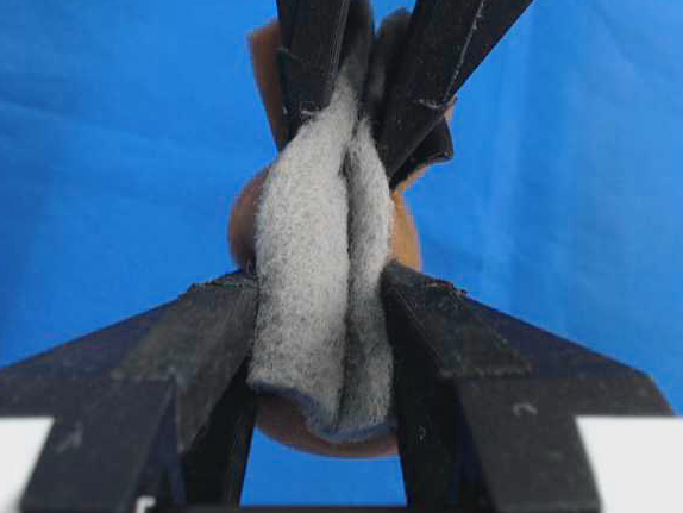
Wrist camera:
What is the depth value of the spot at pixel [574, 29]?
370 mm

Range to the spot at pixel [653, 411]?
88 mm

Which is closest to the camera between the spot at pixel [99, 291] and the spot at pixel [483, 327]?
the spot at pixel [483, 327]

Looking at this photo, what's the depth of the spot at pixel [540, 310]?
124 mm

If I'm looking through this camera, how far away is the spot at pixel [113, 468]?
72 mm

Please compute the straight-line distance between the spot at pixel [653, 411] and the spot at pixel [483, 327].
25 mm

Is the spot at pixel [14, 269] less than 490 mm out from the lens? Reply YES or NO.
YES

